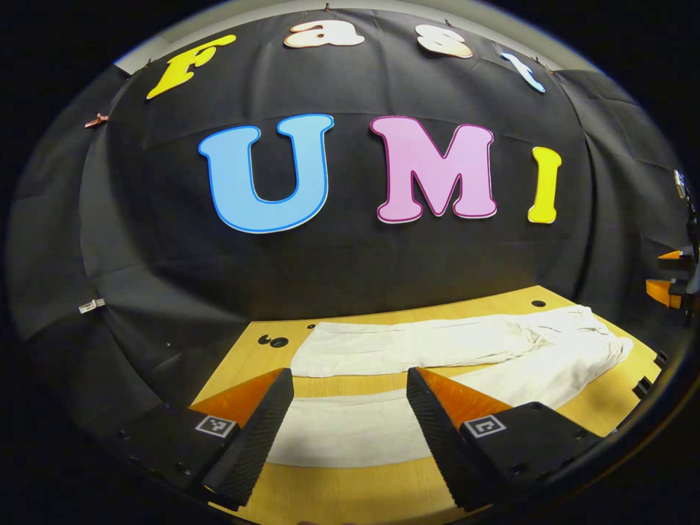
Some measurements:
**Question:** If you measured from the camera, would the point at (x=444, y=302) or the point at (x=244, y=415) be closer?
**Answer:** The point at (x=244, y=415)

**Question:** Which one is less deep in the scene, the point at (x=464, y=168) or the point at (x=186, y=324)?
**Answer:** The point at (x=464, y=168)

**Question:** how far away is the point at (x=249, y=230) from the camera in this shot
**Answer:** 52.7 centimeters

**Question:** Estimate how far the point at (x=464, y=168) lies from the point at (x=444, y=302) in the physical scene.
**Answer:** 46.1 centimeters

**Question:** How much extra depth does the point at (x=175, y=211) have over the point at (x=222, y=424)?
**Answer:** 42.6 centimeters

